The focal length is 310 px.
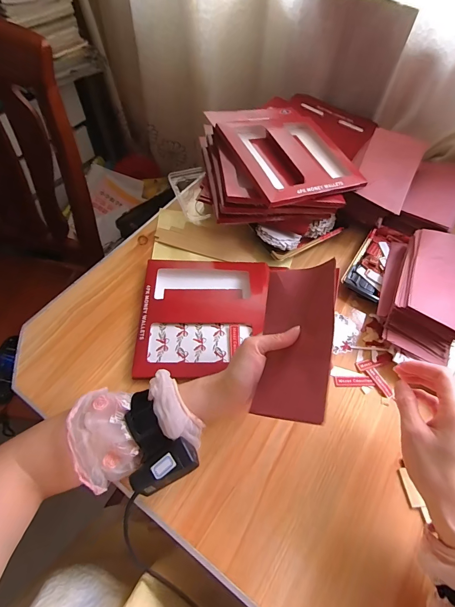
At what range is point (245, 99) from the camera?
0.854 meters

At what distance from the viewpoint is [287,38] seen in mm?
697

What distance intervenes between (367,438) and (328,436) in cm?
5.2

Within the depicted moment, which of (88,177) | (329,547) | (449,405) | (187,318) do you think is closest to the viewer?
(449,405)

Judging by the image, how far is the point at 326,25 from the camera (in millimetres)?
652

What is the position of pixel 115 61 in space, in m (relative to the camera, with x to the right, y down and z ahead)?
(-0.352, -0.764, 0.991)

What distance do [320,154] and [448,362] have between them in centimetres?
38.6

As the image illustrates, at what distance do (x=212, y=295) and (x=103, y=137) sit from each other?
3.437ft

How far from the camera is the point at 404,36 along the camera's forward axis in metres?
0.589

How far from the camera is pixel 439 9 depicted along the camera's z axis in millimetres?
564

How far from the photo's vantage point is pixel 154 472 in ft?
1.071

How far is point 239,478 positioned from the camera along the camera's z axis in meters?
0.377

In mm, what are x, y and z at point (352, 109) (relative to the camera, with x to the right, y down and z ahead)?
(298, -462, 750)

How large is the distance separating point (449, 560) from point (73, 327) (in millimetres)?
506

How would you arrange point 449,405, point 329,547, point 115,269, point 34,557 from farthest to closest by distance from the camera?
1. point 34,557
2. point 115,269
3. point 329,547
4. point 449,405

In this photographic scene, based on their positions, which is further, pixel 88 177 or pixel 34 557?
pixel 88 177

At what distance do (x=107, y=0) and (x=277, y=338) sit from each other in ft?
3.560

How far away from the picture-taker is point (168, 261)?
518 millimetres

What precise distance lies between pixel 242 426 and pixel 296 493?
9.7 centimetres

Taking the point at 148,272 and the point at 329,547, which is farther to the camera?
the point at 148,272

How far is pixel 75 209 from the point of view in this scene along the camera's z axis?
2.412ft

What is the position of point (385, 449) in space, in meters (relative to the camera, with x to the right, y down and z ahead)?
(0.203, 0.187, 0.402)
